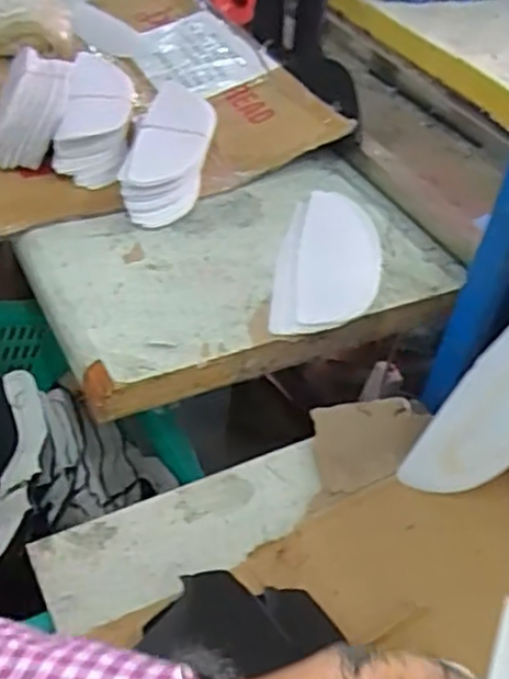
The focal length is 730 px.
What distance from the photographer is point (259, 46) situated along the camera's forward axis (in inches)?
40.20

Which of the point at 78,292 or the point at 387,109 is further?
the point at 387,109

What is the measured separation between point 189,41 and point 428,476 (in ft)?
2.47

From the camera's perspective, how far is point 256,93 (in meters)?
0.95

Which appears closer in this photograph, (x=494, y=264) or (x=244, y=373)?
(x=494, y=264)

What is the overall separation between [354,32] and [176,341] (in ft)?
2.42

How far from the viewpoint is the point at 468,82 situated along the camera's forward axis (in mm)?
997

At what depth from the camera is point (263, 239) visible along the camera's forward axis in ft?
2.50

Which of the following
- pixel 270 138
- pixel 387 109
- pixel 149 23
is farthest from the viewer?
pixel 149 23

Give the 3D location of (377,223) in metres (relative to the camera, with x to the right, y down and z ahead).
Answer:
(0.135, -0.127, 0.804)

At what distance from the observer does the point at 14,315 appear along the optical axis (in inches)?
36.01

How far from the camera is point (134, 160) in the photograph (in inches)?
30.64

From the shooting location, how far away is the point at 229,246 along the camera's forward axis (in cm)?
75.3

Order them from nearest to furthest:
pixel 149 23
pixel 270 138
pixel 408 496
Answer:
pixel 408 496 → pixel 270 138 → pixel 149 23

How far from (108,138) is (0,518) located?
1.359ft

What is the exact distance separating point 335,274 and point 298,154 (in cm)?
22.3

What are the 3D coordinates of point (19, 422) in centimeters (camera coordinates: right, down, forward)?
(-25.1, 8.9, 78.0)

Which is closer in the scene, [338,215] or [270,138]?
[338,215]

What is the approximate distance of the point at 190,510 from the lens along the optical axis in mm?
582

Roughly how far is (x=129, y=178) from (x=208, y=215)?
0.10 meters

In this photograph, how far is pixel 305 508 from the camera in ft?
1.93

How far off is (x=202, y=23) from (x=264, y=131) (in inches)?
11.31

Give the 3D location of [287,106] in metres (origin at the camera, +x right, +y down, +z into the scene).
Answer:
(0.042, -0.291, 0.927)
